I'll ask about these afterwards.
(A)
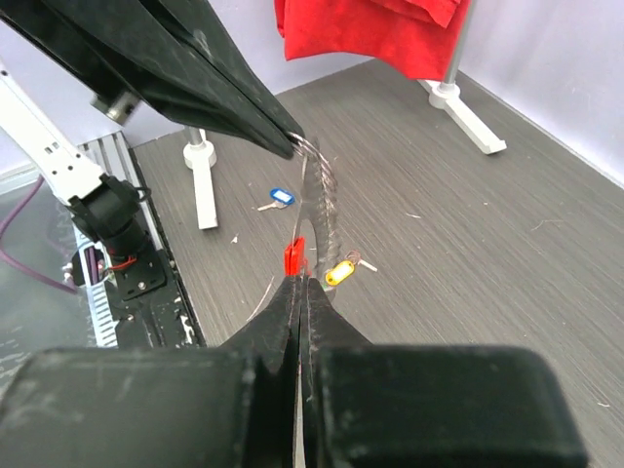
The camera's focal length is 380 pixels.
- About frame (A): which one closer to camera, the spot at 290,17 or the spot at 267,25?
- the spot at 290,17
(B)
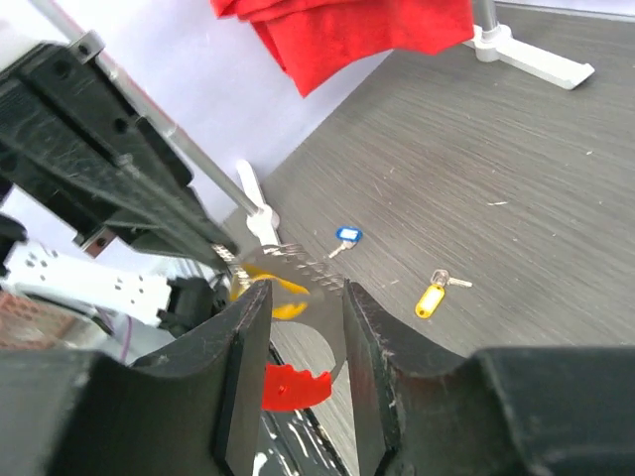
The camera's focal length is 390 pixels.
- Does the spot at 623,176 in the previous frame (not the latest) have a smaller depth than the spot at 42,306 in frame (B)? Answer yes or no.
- yes
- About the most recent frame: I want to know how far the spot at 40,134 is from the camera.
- 169 mm
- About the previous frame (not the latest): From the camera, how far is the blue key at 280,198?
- 659 mm
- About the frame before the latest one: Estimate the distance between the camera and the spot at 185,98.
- 182 mm
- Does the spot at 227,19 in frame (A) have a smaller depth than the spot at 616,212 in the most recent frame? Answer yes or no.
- no
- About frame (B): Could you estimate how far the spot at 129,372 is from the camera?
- 42 mm
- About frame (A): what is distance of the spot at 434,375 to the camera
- 33 mm
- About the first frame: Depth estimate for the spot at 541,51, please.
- 681 mm
